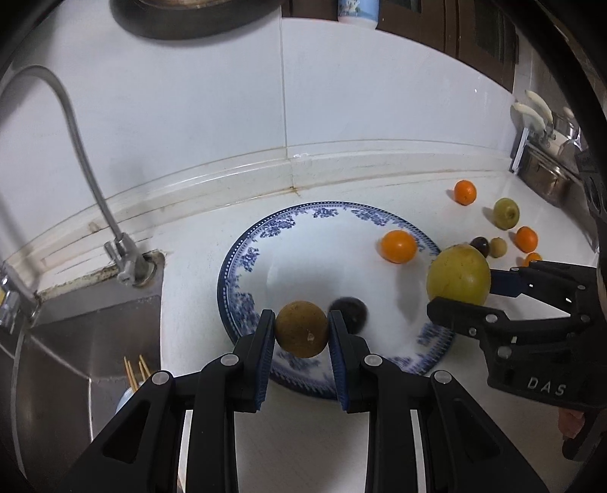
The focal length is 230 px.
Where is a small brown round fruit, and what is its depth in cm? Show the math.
Position in the image: (302, 331)
Edge pixels: (301, 300), (301, 357)
Size in the image = 357 - 300 = 57 px
True size ≈ 2.7 cm
Distance = focal length · true size / size in the image = 230 · 2.7 / 57 = 10.9 cm
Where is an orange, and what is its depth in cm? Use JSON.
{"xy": [397, 247], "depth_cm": 20.3}
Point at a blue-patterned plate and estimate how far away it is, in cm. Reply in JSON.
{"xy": [315, 252], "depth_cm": 23.0}
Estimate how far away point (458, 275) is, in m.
0.116
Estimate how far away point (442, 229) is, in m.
0.262
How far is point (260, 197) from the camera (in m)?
0.315
